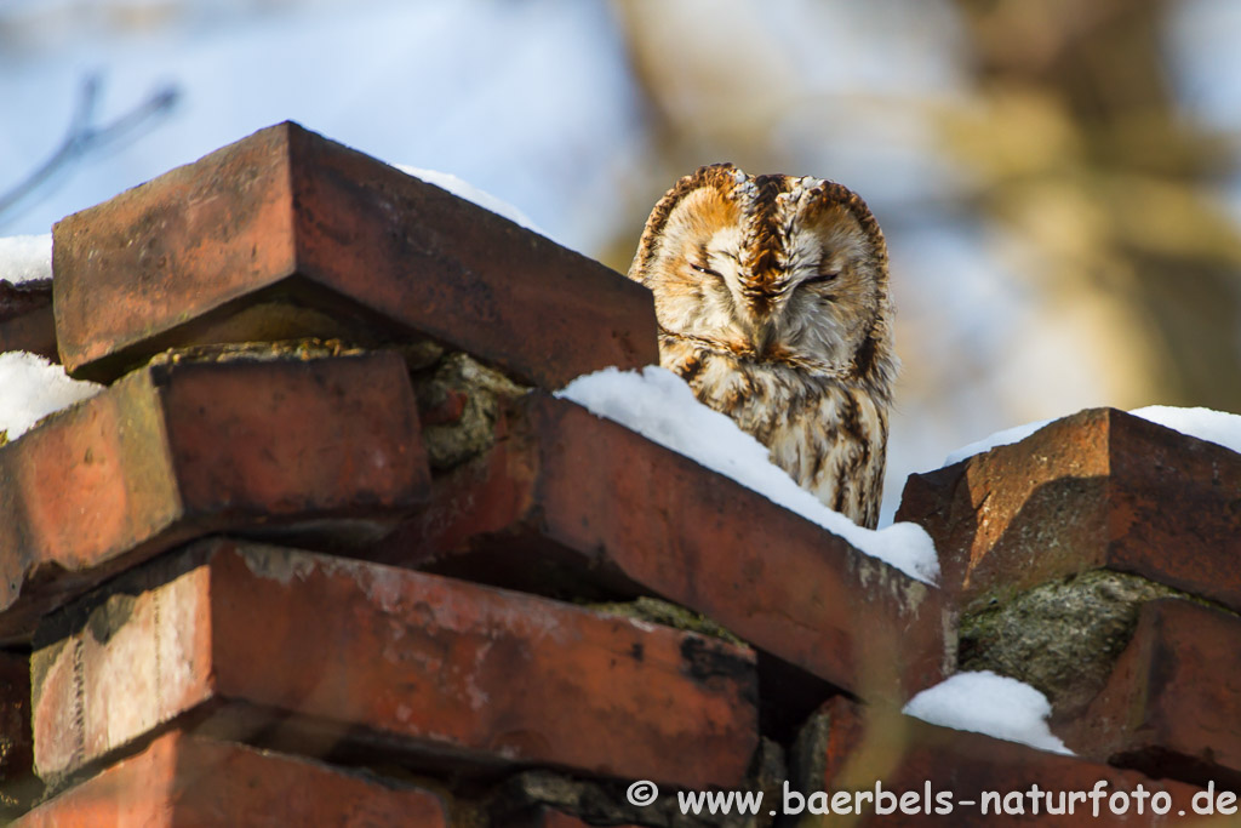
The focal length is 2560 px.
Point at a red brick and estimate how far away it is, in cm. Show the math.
Pixel: (384, 669)
Edge pixels: (43, 639), (753, 700)
Span in pixels = sqrt((753 - 43)^2 + (700 - 639)^2) = 713 px
Real span ≈ 27.0 cm
Depth = focal length * real span / span in pixels = 2560 * 27.0 / 713 = 96.9 cm
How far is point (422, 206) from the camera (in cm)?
105.1
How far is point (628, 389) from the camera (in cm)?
110.0
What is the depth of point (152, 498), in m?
0.945
